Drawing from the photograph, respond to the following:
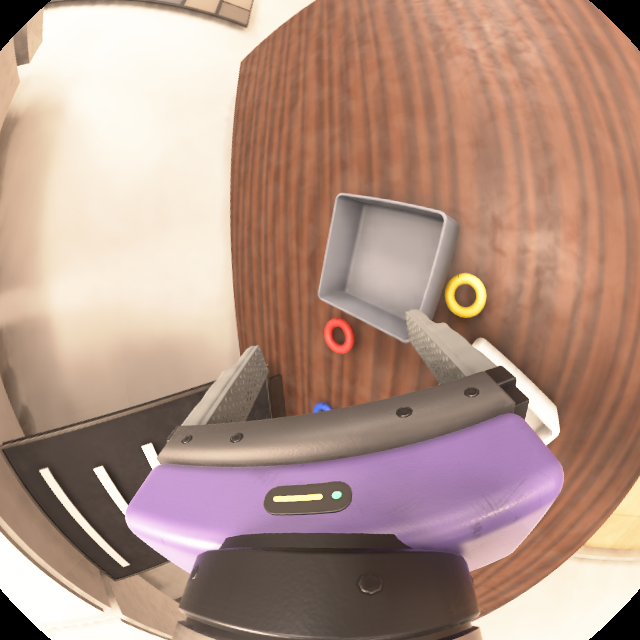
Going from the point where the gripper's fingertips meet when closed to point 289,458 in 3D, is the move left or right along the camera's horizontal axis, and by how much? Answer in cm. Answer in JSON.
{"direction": "left", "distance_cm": 1.8}

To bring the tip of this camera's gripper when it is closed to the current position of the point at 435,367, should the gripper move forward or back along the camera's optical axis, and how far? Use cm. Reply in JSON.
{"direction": "back", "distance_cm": 6.2}

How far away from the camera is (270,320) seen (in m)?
0.605

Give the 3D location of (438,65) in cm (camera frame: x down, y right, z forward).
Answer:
(-38.6, 18.0, 20.9)

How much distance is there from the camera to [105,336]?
0.526 metres

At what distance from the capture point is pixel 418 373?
35.9cm

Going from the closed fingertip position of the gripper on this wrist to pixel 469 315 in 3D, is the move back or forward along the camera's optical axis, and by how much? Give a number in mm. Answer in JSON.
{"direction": "forward", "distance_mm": 96}

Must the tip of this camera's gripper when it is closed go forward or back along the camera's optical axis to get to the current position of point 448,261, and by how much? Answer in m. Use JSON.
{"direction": "forward", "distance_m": 0.097}

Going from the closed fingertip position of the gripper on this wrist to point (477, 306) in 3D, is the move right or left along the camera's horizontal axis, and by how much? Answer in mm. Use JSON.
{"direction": "right", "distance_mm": 184}

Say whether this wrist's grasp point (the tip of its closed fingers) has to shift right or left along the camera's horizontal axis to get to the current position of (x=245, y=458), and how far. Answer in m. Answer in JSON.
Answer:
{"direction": "left", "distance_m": 0.031}

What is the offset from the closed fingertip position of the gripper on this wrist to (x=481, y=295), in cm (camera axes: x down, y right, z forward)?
(-4.7, 18.7, 8.0)

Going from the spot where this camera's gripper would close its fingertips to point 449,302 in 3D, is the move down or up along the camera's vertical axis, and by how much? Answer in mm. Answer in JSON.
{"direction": "up", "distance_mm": 40}

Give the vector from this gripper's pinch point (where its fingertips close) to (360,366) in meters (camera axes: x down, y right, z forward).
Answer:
(0.065, 0.061, 0.252)

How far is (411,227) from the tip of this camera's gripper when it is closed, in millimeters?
231

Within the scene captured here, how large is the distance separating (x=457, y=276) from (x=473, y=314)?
0.052 metres

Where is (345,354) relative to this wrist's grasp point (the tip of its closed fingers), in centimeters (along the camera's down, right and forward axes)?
(4.6, 3.6, 27.2)

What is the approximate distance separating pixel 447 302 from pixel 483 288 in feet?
0.172

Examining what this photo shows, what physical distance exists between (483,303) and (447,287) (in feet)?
0.171

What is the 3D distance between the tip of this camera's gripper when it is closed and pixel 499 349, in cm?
23.8

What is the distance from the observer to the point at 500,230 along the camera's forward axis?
0.240 m
